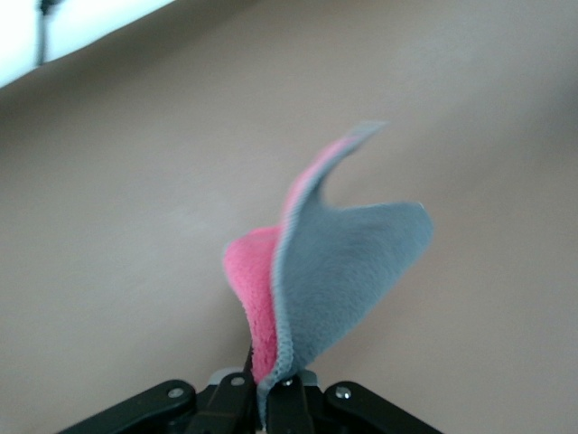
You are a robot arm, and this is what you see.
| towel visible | yes |
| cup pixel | not found |
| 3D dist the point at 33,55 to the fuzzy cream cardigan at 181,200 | no fuzzy cream cardigan in this image |
